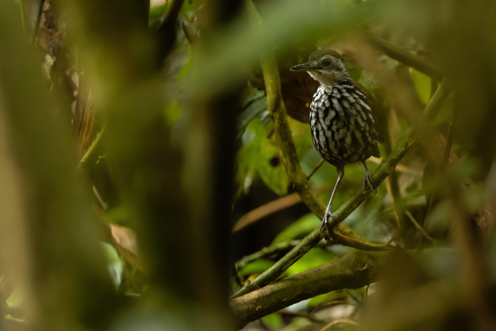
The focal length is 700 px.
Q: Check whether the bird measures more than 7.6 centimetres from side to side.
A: no
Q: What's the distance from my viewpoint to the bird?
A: 46.7 centimetres
